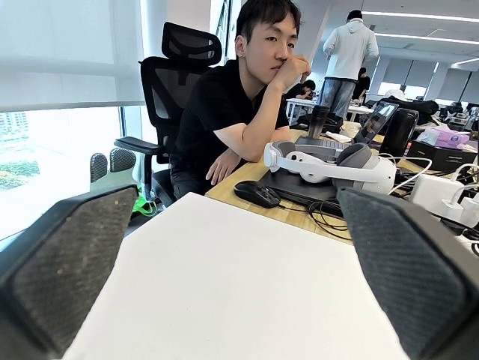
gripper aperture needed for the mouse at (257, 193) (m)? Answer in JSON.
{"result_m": 0.046}

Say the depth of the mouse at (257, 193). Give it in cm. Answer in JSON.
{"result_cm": 48.1}

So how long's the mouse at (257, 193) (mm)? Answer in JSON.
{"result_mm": 106}

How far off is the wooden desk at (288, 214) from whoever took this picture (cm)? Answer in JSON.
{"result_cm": 46.3}

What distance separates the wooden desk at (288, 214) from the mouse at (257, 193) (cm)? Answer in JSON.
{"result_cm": 7.8}

